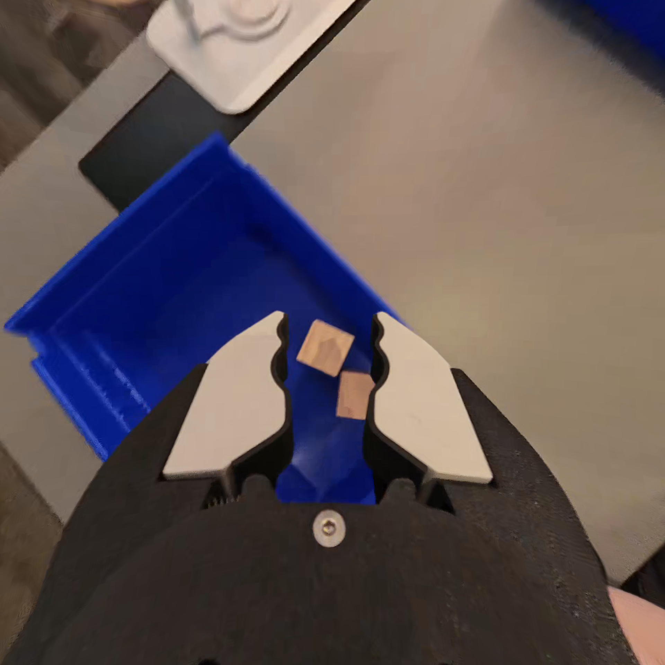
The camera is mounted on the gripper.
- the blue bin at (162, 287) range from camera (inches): 10.9
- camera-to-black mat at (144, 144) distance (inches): 12.5
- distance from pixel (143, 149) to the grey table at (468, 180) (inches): 14.2
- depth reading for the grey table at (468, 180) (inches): 11.3
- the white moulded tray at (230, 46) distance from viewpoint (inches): 12.4
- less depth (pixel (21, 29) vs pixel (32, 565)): pixel (32, 565)
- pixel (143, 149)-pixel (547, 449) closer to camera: pixel (547, 449)
